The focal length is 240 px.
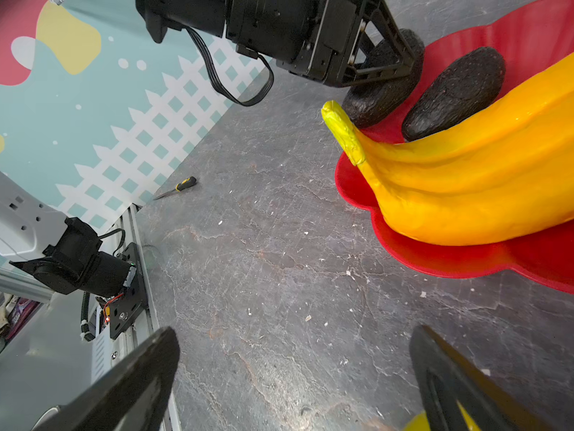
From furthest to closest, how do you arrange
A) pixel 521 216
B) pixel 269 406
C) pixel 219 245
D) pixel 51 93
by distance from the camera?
pixel 51 93
pixel 219 245
pixel 269 406
pixel 521 216

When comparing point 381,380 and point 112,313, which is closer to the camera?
point 381,380

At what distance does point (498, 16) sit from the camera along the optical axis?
282 millimetres

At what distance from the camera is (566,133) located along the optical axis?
0.474 feet

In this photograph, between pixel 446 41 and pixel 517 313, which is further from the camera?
pixel 446 41

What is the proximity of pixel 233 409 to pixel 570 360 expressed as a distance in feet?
0.801

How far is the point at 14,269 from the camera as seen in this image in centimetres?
62.0

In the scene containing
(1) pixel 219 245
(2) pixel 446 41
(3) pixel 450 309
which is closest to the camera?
(3) pixel 450 309

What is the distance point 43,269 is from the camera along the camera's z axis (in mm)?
349

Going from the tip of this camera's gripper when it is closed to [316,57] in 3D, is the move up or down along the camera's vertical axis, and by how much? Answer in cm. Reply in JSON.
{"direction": "up", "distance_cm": 15.1}

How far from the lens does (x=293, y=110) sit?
0.451 meters

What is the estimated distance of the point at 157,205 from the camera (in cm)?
58.9

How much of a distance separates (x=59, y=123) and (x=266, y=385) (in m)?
0.698

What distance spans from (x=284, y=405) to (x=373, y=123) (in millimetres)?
248

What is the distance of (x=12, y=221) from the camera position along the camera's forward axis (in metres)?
0.293

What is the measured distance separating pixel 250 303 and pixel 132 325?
0.237 m

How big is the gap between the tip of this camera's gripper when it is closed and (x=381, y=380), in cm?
12.1

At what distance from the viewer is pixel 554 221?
0.141 m

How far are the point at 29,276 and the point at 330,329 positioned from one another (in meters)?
0.817

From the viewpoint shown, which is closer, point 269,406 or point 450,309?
point 450,309

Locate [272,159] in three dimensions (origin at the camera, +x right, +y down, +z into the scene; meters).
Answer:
(-0.025, -0.090, 0.407)

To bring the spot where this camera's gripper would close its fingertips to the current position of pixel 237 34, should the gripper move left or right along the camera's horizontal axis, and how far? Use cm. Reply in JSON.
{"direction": "left", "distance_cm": 3.7}

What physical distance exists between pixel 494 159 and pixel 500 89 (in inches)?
3.05

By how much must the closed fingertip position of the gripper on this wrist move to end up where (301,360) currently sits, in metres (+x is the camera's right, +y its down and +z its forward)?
(0.011, 0.071, 0.119)

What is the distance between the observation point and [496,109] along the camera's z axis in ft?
0.603

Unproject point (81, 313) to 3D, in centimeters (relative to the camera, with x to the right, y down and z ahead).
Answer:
(-38.9, 17.3, 47.7)

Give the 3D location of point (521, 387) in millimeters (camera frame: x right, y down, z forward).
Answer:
(133, 91, 136)
